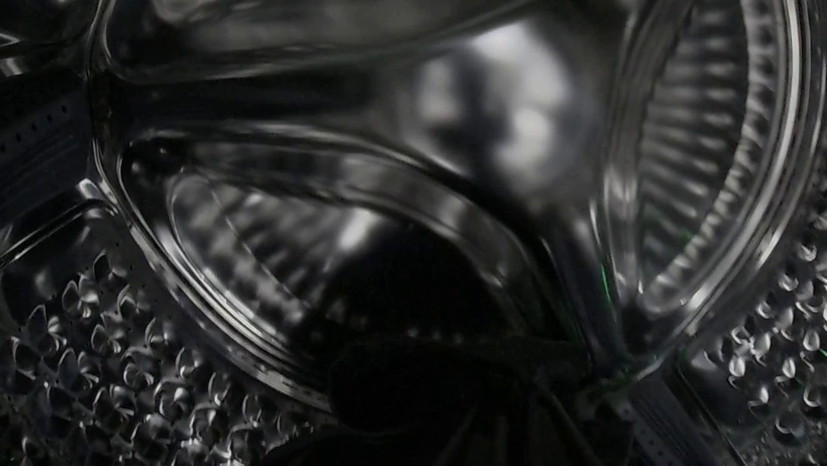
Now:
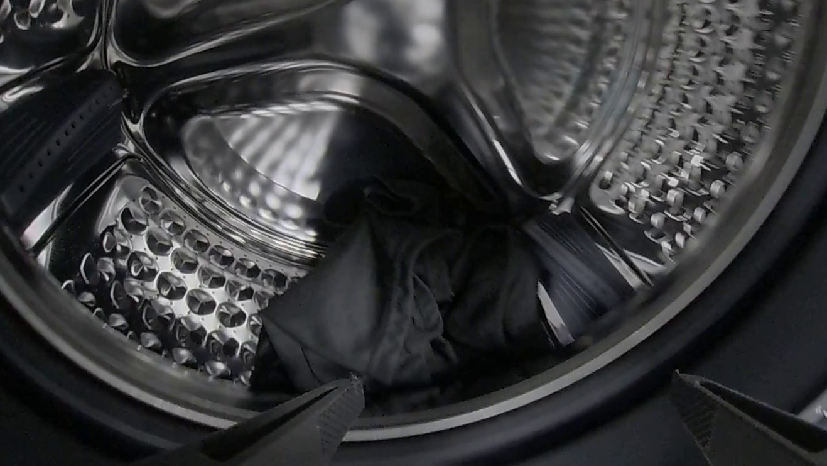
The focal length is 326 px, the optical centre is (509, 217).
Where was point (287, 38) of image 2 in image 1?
[334, 89]
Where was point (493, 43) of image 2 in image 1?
[627, 156]
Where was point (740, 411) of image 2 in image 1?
on the gripper
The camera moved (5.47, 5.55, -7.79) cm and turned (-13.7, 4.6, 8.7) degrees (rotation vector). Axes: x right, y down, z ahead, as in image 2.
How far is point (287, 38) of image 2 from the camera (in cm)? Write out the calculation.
Same point in image 1: (334, 89)
Lens distortion: too large to triangulate
Depth ~ 18.9 cm
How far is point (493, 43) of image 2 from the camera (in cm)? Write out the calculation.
Same point in image 1: (627, 156)
Lens distortion: too large to triangulate
Depth ~ 24.0 cm
